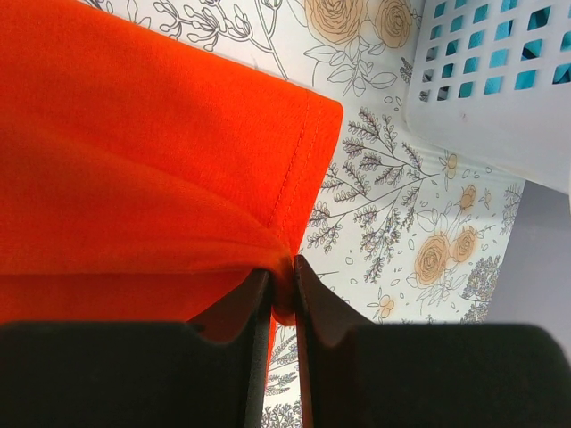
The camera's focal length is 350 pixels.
In this picture, how far from the camera is the spot at <410, 218>, in cm?
roughly 23.1 centimetres

Identify the one closer to the camera: the spot at <336, 46> or the spot at <541, 28>.
the spot at <541, 28>

Okay, the spot at <128, 265> versus the spot at <537, 233>: which one's closer to the camera?
the spot at <128, 265>

How far away from the viewer does the spot at <4, 86> sit, in cm?
roughly 10.4 centimetres

What's the distance from my viewpoint to the spot at <212, 114>, in cm?
roughly 13.5 centimetres

